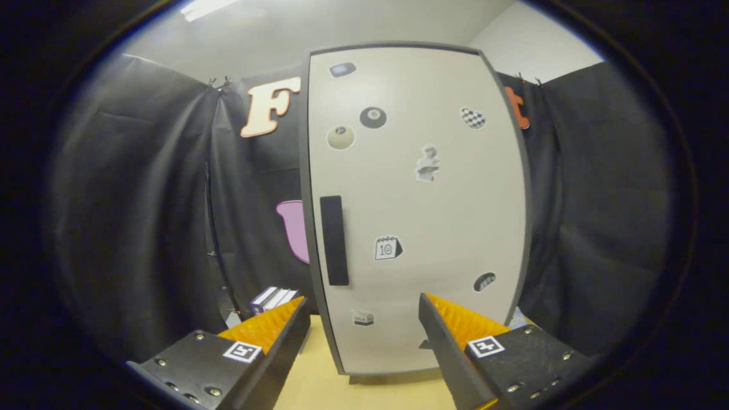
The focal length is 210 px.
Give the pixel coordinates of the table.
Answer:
(361,401)

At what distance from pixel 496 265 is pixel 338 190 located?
30.0cm

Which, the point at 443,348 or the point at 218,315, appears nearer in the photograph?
the point at 443,348

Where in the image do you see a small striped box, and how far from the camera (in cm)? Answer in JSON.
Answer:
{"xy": [274, 298], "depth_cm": 55.5}

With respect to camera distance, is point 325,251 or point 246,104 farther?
point 246,104

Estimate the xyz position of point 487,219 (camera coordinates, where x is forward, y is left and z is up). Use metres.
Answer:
(0.296, -0.196, -0.024)

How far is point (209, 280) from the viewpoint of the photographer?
70.4cm

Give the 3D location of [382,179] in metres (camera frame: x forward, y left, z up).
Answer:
(0.307, -0.026, 0.043)

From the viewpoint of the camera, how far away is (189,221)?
65.7 centimetres

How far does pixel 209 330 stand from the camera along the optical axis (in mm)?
606

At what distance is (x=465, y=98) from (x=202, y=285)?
1138mm

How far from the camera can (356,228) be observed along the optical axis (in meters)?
0.315

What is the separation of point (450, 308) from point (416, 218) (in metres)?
0.201

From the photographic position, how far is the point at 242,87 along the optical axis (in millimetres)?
722

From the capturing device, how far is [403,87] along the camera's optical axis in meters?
0.296

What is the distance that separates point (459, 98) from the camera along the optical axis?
11.38 inches

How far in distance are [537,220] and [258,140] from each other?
4.293 feet

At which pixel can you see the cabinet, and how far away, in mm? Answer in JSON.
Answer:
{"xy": [418, 209], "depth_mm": 304}

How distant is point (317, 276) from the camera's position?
326mm

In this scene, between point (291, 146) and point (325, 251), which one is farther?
point (291, 146)
